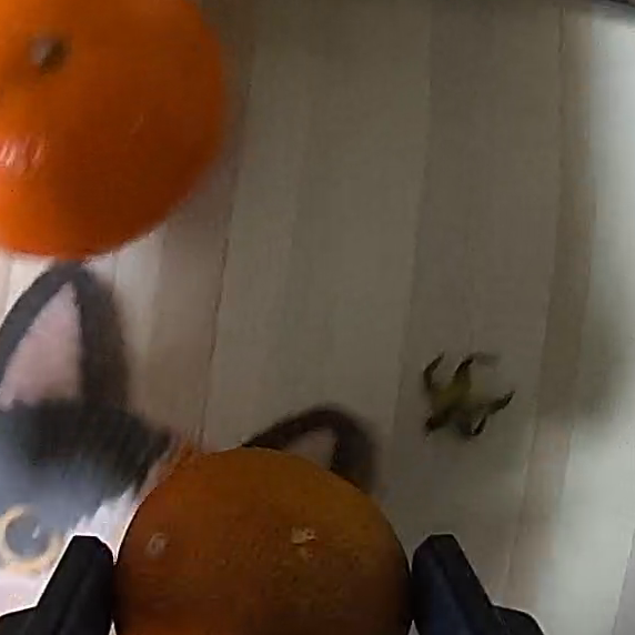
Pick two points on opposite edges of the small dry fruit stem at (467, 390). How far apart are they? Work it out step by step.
Actual size ≈ 2.0 cm
Endpoints: (465, 355), (470, 439)
Size in pixels = √((470 - 465)² + (439 - 355)²) = 84 px
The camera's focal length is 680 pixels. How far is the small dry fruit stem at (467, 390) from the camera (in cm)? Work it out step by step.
Depth = focal length × actual size / size in pixels = 680 × 2.0 / 84 = 16.2 cm
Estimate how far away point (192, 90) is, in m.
0.113
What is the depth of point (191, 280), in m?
0.151
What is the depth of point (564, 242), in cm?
16.1
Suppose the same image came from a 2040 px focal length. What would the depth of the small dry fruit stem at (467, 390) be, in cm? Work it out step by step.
Depth = focal length × actual size / size in pixels = 2040 × 2.0 / 84 = 48.6 cm
